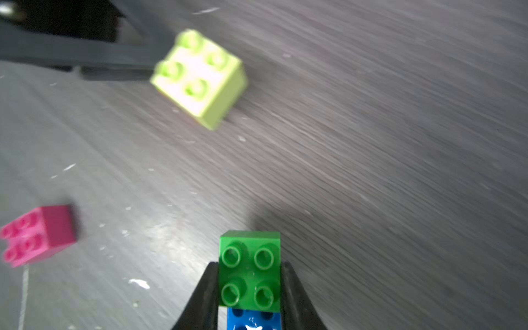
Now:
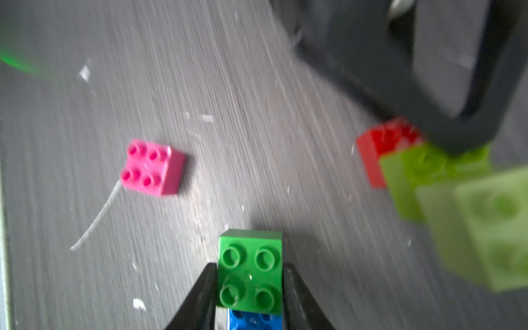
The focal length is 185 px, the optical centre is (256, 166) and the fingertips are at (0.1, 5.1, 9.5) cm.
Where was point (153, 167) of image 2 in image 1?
[32, 231]
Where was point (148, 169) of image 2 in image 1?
[28, 236]
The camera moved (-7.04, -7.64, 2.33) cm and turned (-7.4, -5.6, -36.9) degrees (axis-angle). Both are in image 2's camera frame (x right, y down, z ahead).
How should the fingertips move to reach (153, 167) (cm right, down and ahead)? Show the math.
Match in image 1: (32, 231)
Lens distortion: small
Without the rotation = (32, 231) rotated by (7.4, 5.6, 36.9) degrees = (81, 75)
Shift in y = 75 - 167 = -92 px
Pixels from centre = 75 - 166 = -91 px
Depth = (focal length · move down - pixels from centre · move ahead) / shift = (185 · (-7.64) - (-91) · 2.33) / (-92) = (-1413.4 - (-212.03)) / (-92) = -1201.37 / (-92) = 13.1 cm
Right of the camera = (x - centre x) · depth / focal length = (153 - 256) · 13.1 / 185 = -7.3 cm
Down from the camera = (y - centre y) · depth / focal length = (167 - 166) · 13.1 / 185 = 0.1 cm
Offset = (right, down, depth) - fingertips = (-7.3, 0.1, 13.1) - (0.1, 5.1, 9.5) = (-7.4, -5.0, 3.6) cm
Between the fingers? no
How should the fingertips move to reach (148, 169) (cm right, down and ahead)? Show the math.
Match in image 1: (28, 236)
Lens distortion: small
Without the rotation = (28, 236) rotated by (7.4, 5.6, 36.9) degrees = (77, 77)
Shift in y = 77 - 169 = -92 px
Pixels from centre = 77 - 166 = -89 px
Depth = (focal length · move down - pixels from centre · move ahead) / shift = (185 · (-7.64) - (-89) · 2.33) / (-92) = (-1413.4 - (-207.37)) / (-92) = -1206.03 / (-92) = 13.1 cm
Right of the camera = (x - centre x) · depth / focal length = (148 - 256) · 13.1 / 185 = -7.6 cm
Down from the camera = (y - centre y) · depth / focal length = (169 - 166) · 13.1 / 185 = 0.2 cm
Offset = (right, down, depth) - fingertips = (-7.6, 0.2, 13.1) - (0.1, 5.1, 9.5) = (-7.7, -4.9, 3.6) cm
Between the fingers? no
